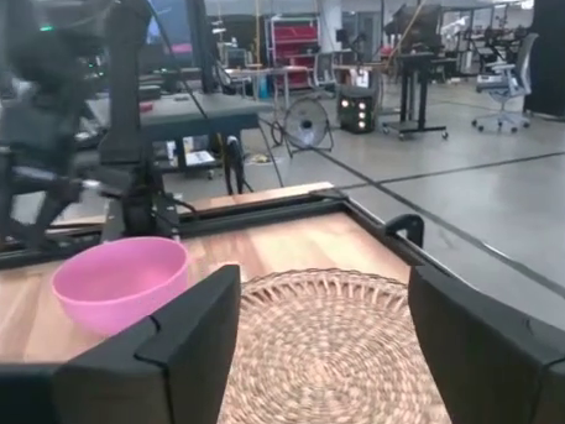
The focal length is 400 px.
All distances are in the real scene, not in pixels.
A straight line from point (434,171) to point (427,12) would be 209 cm long.
The camera sees point (427,12) at a depth of 452 cm.
From the camera, point (506,66) is more distant than point (189,118) by 378 cm.
